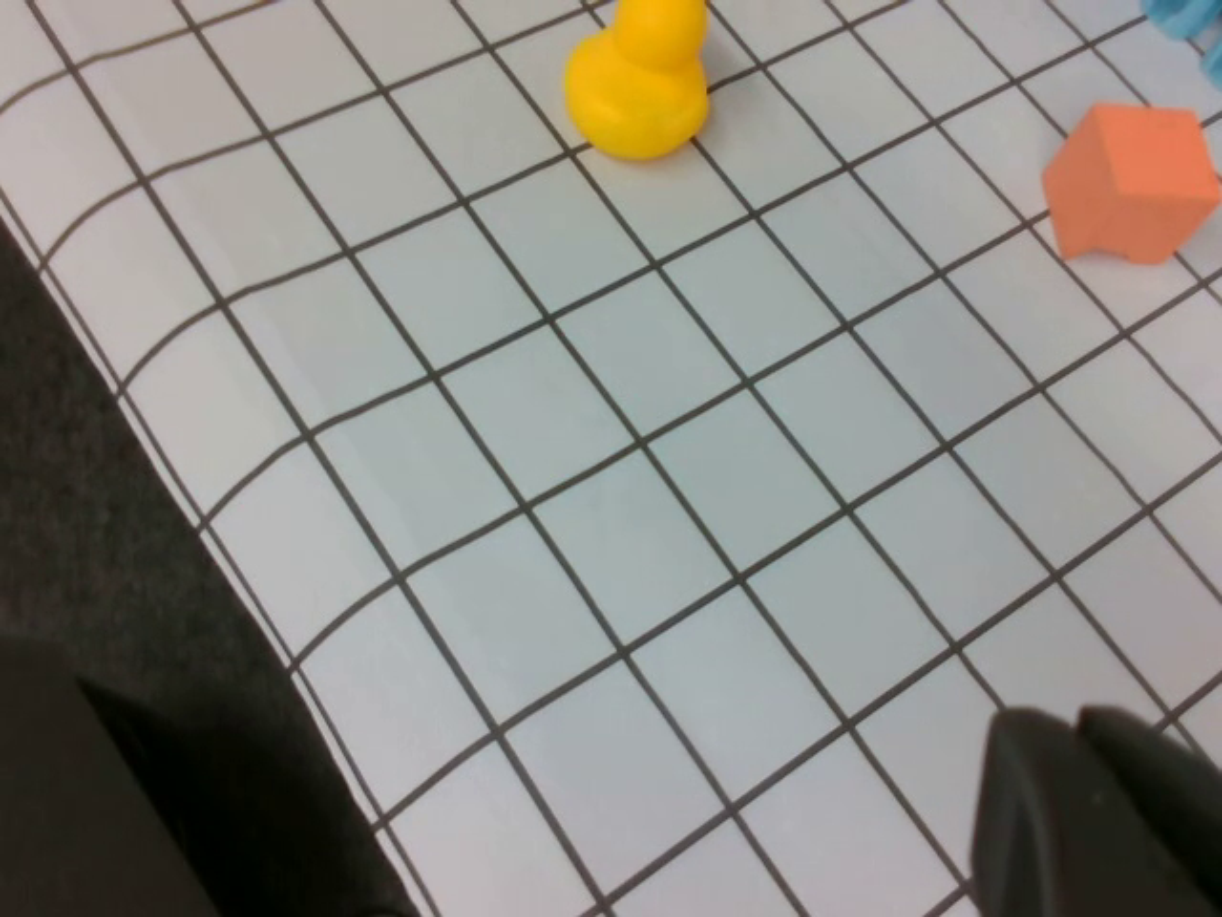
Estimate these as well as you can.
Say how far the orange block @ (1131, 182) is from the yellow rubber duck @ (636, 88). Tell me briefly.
From the orange block @ (1131, 182) to the yellow rubber duck @ (636, 88) it is 6.0 in.
